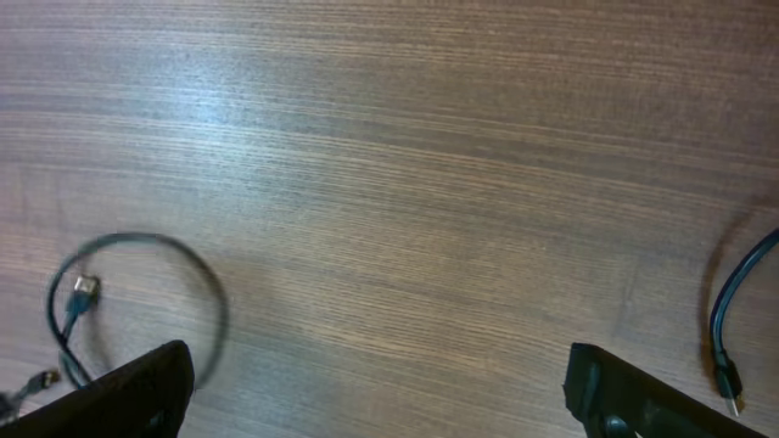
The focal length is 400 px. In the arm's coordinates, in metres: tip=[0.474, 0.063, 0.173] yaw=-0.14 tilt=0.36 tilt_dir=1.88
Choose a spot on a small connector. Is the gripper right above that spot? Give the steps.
Small connector: at (726, 372)
Going straight down, the gripper lands at: (428, 242)
Error right in the picture ≈ 0.186 m
Error up in the picture ≈ -0.076 m
Picture right, in the arm's axes = (cos(yaw), sin(yaw)) = (cos(-0.14), sin(-0.14)) = (0.990, -0.140)
Picture up, in the arm's axes = (-sin(yaw), cos(yaw)) = (0.140, 0.990)
Move = error right · picture right + error up · picture up = 0.186 · (0.990, -0.140) + (-0.076) · (0.140, 0.990) = (0.173, -0.101) m
New position = tip + move = (0.474, 0.063) + (0.173, -0.101) = (0.647, -0.038) m
Distance to move = √(0.173² + (-0.101)²) = 0.200 m
Lined up (within 0.02 m)? 0.200 ≥ 0.02, so no
